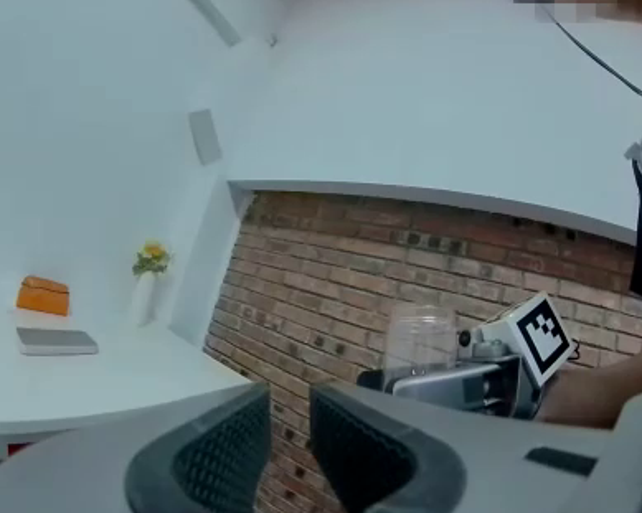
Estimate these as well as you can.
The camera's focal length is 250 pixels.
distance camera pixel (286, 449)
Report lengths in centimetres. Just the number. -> 74
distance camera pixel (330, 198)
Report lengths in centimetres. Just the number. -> 96
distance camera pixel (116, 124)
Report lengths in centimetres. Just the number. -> 65
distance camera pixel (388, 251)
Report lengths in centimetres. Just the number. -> 83
